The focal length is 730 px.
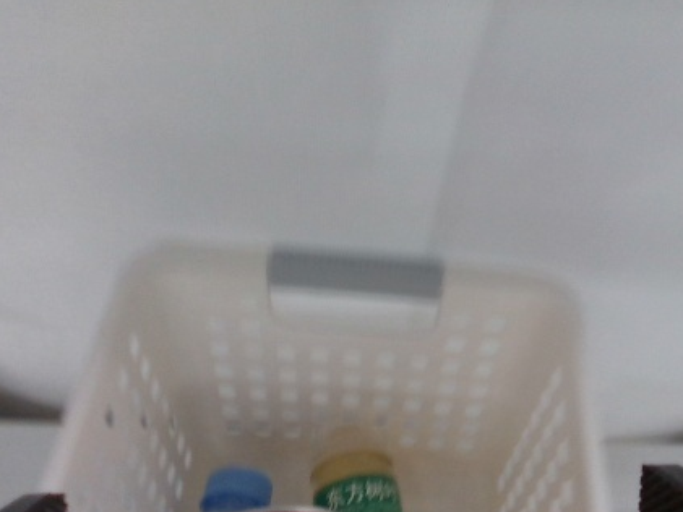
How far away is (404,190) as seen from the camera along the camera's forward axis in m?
0.271

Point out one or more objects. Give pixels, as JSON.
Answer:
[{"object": "blue cap", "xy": [239, 493]}]

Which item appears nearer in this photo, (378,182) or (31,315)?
(378,182)

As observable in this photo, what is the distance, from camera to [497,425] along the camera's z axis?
361 mm

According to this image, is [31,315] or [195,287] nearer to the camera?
[195,287]

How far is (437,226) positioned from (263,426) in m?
0.158

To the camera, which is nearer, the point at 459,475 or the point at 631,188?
the point at 631,188

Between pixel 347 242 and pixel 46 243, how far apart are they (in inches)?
4.91

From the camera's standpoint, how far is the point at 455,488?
376 millimetres

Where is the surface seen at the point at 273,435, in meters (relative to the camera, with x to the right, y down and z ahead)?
(-0.035, 0.094, 0.388)

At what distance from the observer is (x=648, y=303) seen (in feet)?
1.031

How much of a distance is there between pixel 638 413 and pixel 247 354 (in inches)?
8.96

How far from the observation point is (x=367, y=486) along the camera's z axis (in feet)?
1.169

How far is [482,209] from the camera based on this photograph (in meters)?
0.276

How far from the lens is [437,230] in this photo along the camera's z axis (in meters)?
0.291

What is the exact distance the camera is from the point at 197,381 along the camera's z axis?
0.343 meters

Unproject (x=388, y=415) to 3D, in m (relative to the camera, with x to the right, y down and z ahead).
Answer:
(0.023, 0.080, 0.365)

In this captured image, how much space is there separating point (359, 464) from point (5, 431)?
0.621 ft
